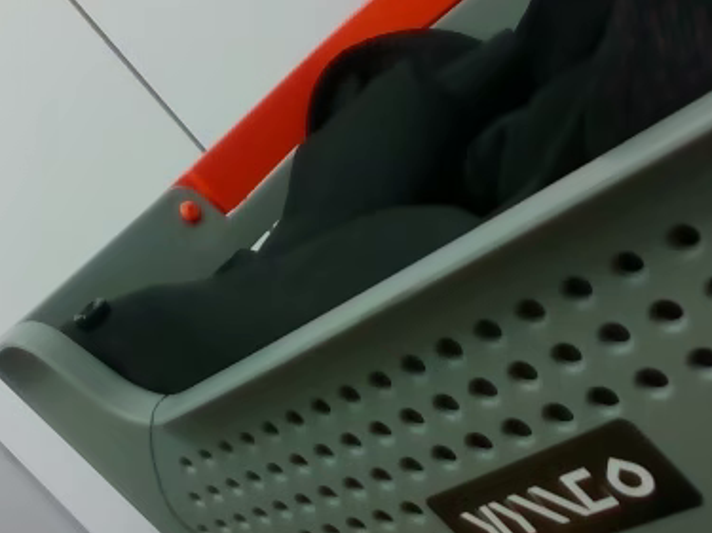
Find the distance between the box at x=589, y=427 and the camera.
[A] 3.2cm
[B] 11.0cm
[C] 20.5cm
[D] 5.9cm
C
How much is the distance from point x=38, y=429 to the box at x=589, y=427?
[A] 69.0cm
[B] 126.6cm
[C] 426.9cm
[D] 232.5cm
A
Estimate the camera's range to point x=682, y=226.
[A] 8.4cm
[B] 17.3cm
B
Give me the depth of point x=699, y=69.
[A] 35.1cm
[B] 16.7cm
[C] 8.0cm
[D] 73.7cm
B
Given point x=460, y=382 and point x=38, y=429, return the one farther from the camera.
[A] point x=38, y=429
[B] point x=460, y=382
A
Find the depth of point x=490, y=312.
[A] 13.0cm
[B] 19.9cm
B
